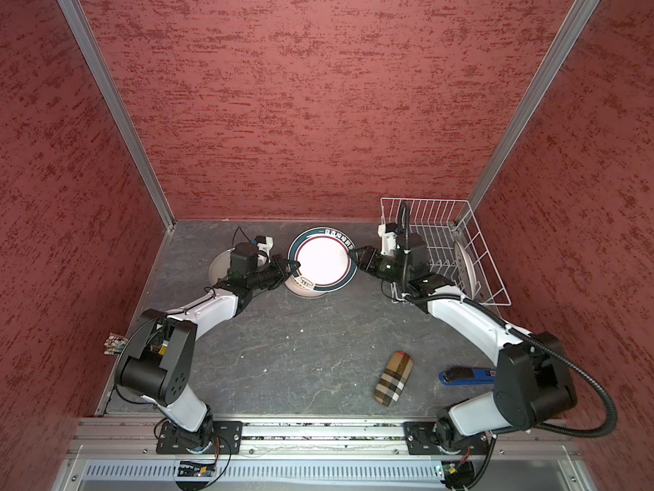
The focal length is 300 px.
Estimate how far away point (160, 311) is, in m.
0.506
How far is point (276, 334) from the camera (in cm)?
93.3
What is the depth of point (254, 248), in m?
0.741
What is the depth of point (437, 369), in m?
0.875
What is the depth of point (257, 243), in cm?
84.7
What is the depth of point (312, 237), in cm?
92.5
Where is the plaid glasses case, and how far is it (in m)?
(393, 378), 0.818 m
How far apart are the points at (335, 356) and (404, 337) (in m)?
0.227
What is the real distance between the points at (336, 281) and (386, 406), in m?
0.345
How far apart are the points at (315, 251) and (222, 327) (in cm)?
37.4
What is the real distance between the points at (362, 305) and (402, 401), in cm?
30.4
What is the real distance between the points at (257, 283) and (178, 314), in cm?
28.0
